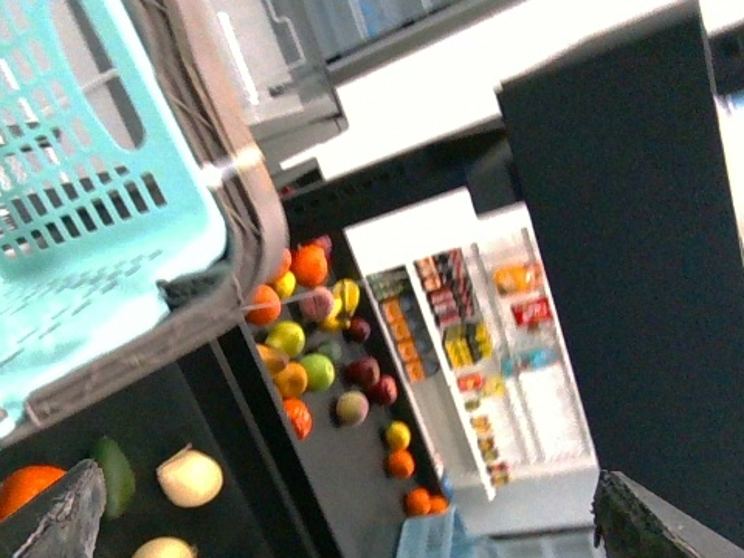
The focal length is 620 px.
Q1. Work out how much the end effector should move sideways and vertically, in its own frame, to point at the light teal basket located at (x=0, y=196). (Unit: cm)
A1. left 21.7; down 5.3

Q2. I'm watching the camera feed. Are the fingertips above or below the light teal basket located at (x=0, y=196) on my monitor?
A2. below

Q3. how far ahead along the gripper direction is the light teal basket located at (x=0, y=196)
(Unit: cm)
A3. 36.6

